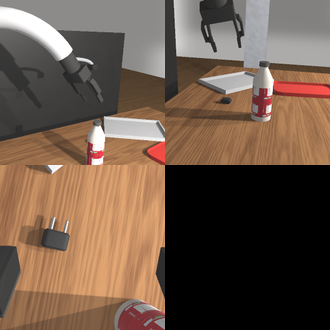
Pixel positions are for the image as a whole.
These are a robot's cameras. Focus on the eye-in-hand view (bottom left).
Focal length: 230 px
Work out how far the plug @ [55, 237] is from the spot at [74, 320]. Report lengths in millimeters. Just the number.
120
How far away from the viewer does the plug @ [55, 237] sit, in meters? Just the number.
0.310
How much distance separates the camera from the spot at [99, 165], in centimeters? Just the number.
33.6
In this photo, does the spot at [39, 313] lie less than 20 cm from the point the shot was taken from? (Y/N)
N
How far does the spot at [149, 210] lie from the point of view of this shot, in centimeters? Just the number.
35.4
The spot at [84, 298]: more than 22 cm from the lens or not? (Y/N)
Y
